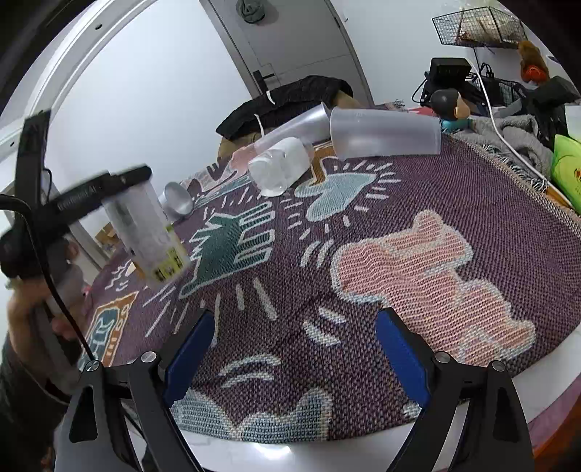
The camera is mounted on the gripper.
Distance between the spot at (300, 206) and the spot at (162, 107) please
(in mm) roughly 1889 mm
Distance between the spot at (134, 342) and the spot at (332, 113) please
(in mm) roughly 398 mm
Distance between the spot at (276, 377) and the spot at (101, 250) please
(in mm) roughly 3038 mm
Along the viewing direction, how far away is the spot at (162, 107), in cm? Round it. It's about 133 cm away.
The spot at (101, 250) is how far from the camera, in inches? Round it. Roughly 79 in.
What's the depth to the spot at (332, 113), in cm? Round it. The depth is 27 cm.
